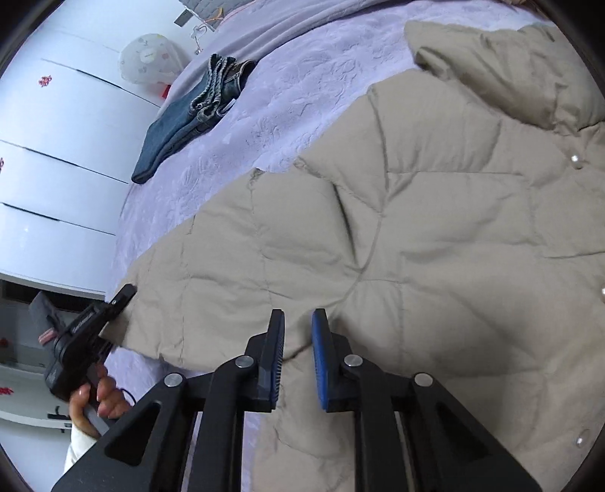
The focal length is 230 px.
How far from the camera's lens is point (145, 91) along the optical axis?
1219 millimetres

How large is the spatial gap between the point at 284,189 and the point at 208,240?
0.301ft

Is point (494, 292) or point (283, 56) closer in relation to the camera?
point (494, 292)

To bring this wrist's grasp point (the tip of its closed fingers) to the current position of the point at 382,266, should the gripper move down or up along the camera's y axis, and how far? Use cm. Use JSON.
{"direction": "up", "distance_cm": 3.1}

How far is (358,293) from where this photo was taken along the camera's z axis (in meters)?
0.14

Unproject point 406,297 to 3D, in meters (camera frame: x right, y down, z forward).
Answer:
(0.064, 0.024, 0.126)

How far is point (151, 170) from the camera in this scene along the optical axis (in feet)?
1.63

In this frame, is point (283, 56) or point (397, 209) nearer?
point (397, 209)

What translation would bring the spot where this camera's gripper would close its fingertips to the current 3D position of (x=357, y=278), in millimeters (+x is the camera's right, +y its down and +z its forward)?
(36, -23, 13)

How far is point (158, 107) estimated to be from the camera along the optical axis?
136.9cm

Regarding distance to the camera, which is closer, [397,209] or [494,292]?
[494,292]

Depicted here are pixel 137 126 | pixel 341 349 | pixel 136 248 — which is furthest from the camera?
pixel 137 126

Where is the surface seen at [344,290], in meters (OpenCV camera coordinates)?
(0.029, 0.021, 0.144)

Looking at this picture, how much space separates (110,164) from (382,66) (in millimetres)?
1689

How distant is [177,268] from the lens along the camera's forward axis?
0.23 meters

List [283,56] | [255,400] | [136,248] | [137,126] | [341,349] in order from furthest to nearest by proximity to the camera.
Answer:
1. [137,126]
2. [136,248]
3. [283,56]
4. [341,349]
5. [255,400]

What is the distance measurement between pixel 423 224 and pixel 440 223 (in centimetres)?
1.1

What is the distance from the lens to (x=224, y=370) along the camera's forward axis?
7.3cm

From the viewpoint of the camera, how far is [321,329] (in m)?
0.11

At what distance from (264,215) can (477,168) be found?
160 mm

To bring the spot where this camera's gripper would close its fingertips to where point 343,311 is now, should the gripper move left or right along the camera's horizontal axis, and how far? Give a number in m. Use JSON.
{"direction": "right", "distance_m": 0.027}

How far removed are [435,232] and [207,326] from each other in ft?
0.63

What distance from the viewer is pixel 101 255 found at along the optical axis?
3.520ft

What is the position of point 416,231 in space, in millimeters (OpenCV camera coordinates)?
(73, -16, 131)

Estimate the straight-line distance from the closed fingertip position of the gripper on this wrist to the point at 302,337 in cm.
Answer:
2.6

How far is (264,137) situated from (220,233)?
0.13 meters

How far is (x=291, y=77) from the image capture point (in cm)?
26.4
